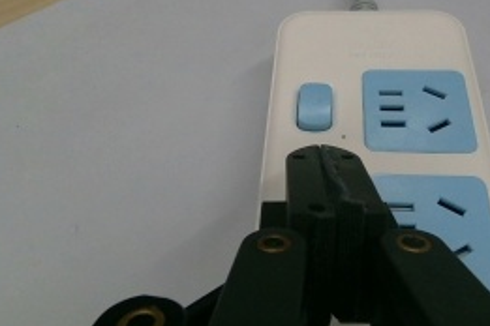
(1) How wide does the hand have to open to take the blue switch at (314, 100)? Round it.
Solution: 1 cm
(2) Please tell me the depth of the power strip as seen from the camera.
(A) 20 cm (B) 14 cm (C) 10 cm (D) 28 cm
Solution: B
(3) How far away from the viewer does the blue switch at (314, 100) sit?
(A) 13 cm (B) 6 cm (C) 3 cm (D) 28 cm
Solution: A
